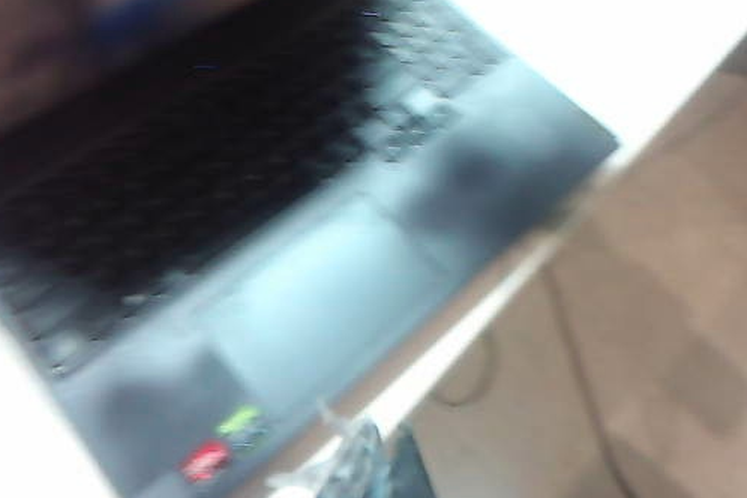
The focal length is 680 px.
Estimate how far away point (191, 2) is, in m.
0.42
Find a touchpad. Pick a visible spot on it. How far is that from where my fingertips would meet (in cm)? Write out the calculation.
Where the fingertips would meet: at (382, 448), depth ≈ 9.5 cm
Touchpad: at (305, 324), depth ≈ 37.6 cm
Forward = object depth - fingertip depth = 37.6 - 9.5 = 28.1 cm
Right of the fingertips ≈ -7.0 cm
Down from the fingertips ≈ 4.4 cm
Straight-line distance = √(forward² + right² + down²) = √(28.1² + (-7.0)² + 4.4²) = 29.3 cm
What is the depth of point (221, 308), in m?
0.38
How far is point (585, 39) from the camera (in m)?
0.53
